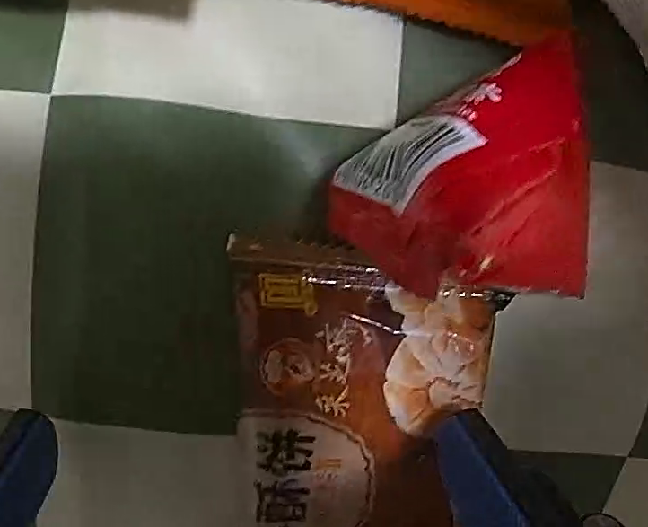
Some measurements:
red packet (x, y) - 476,183
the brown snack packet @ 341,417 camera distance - 10.8 cm
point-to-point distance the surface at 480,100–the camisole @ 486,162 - not in view
